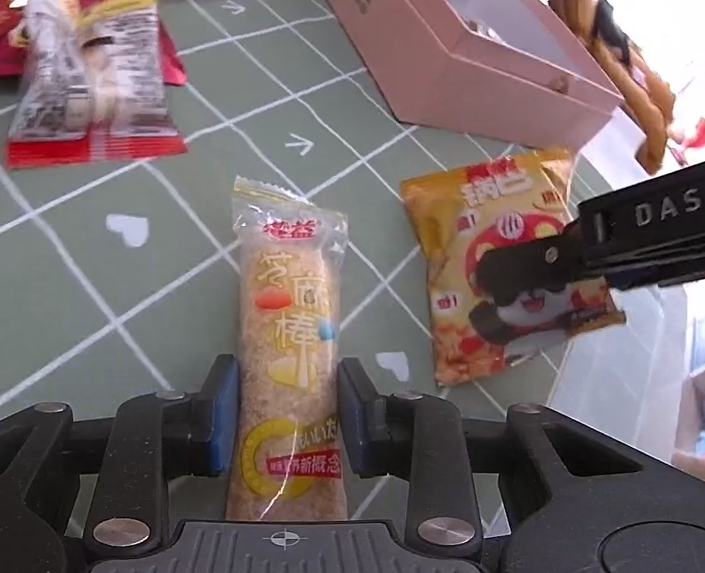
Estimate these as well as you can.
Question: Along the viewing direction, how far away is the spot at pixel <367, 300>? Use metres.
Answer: 0.218 meters, roughly.

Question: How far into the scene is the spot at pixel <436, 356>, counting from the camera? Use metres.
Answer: Around 0.221 meters.

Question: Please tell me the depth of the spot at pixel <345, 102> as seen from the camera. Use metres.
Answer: 0.283 meters or so.

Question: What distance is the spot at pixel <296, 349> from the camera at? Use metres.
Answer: The spot at pixel <296, 349> sits about 0.145 meters away.

